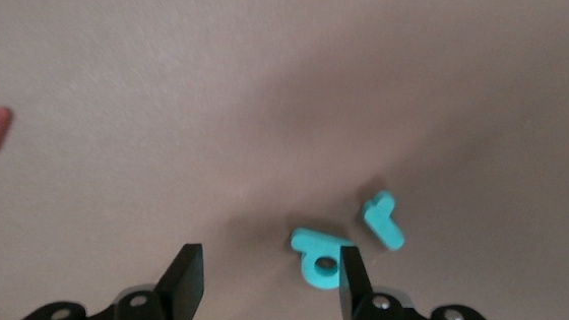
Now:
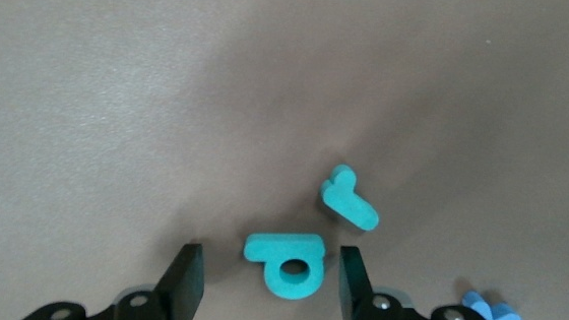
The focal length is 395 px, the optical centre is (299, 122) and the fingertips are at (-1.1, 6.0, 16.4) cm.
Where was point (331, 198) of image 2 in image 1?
[370, 217]
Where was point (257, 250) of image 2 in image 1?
[301, 242]
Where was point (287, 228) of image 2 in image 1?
[328, 230]
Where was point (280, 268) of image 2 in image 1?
[316, 261]
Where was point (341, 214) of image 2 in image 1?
[375, 231]
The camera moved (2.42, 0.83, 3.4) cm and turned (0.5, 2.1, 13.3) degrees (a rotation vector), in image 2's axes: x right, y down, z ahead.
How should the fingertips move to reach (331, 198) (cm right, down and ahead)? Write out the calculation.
Match in image 1: (370, 217)
Lens distortion: small
Corrected for the turn = (370, 217) rotated by (-0.5, -2.1, -13.3) degrees = (376, 203)
Disparity in x = 376 - 331 = 45 px
Pixels from centre = 376 - 299 = 77 px
Depth = (focal length · move right - pixels from centre · move ahead) / disparity = (395 · 2.42 - 77 · 3.4) / 45 = (955.9 - 261.8) / 45 = 694.1 / 45 = 15.4 cm
Right of the camera = (x - centre x) · depth / focal length = (331 - 299) · 15.4 / 395 = 1.2 cm
Down from the camera = (y - centre y) · depth / focal length = (198 - 122) · 15.4 / 395 = 3.0 cm
Offset = (right, down, depth) - fingertips = (1.2, 3.0, 15.4) - (-1.1, 6.0, 16.4) = (2.3, -3.0, -1.0) cm
If I closed now, would that point be between the fingertips? no
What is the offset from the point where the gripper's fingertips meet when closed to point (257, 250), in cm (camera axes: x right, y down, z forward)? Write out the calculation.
Match in image 1: (301, 242)
Lens distortion: small
Corrected for the turn = (301, 242) rotated by (-0.5, -2.1, -13.3) degrees = (315, 244)
Disparity in x = 315 - 257 = 58 px
Pixels from centre = 315 - 299 = 16 px
Depth = (focal length · move right - pixels from centre · move ahead) / disparity = (395 · 2.42 - 16 · 3.4) / 58 = (955.9 - 54.4) / 58 = 901.5 / 58 = 15.5 cm
Right of the camera = (x - centre x) · depth / focal length = (257 - 299) · 15.5 / 395 = -1.6 cm
Down from the camera = (y - centre y) · depth / focal length = (250 - 122) · 15.5 / 395 = 5.0 cm
Offset = (right, down, depth) - fingertips = (-1.6, 5.0, 15.5) - (-1.1, 6.0, 16.4) = (-0.5, -1.0, -0.9) cm
If I closed now, would that point be between the fingertips? yes
